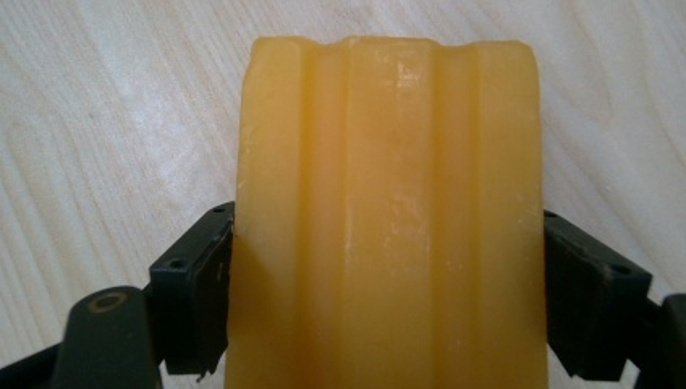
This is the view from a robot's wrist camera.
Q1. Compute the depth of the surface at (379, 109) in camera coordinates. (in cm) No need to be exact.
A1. 8 cm

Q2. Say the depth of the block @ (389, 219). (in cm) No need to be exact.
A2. 8 cm

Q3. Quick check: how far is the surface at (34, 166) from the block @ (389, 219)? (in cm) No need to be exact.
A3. 12 cm

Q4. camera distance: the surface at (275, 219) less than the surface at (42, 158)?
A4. yep

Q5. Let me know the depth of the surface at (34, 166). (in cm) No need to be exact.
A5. 11 cm

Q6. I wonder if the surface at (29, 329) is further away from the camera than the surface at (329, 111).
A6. yep

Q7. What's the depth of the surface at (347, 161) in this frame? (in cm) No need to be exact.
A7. 8 cm

